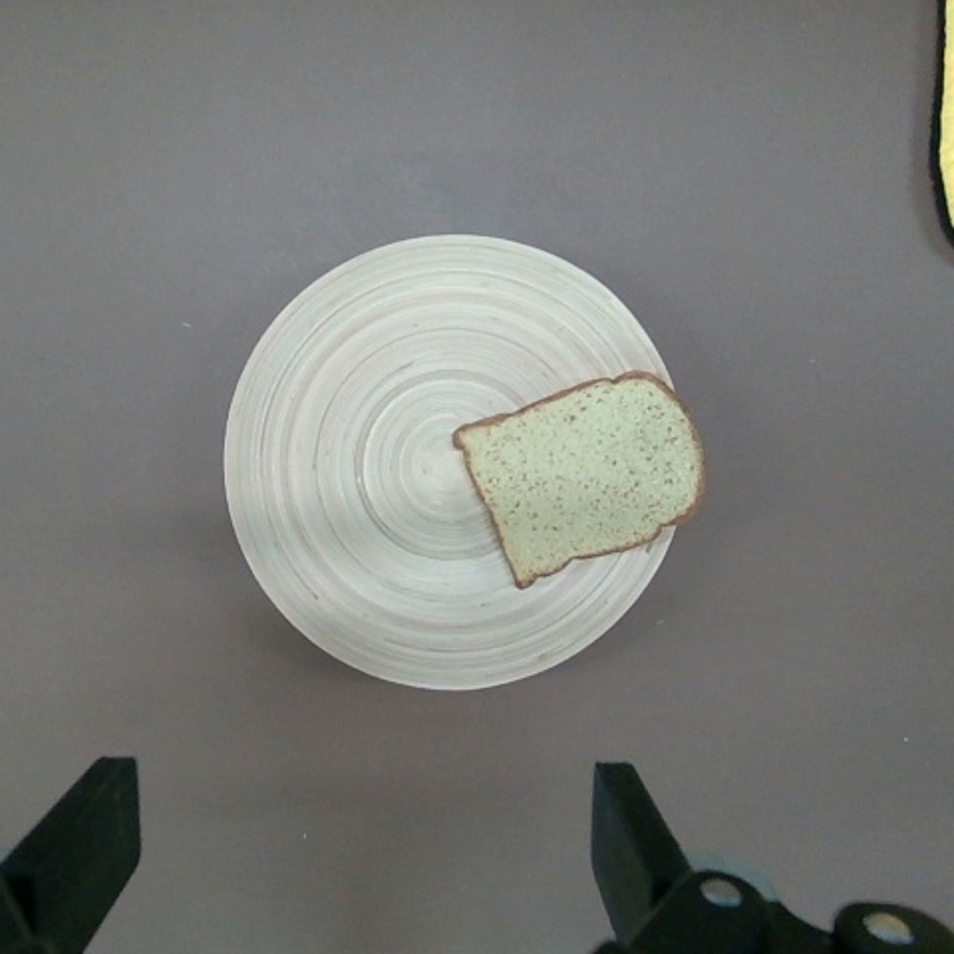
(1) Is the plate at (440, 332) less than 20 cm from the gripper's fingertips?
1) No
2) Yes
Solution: 1)
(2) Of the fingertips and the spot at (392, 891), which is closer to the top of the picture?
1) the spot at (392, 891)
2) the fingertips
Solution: 2)
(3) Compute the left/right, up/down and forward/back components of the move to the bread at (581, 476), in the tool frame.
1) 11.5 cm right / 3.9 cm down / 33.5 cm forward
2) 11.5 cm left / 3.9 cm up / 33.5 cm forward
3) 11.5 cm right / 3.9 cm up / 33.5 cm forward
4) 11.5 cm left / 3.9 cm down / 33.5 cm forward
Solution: 3)
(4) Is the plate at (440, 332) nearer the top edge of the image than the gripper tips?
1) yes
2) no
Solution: 1)
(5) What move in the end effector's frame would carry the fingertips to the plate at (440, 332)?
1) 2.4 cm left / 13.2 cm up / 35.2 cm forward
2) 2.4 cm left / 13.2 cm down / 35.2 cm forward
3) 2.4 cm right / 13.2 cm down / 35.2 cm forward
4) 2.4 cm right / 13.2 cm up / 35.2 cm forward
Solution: 4)
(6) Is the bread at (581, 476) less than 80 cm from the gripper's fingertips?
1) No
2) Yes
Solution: 2)
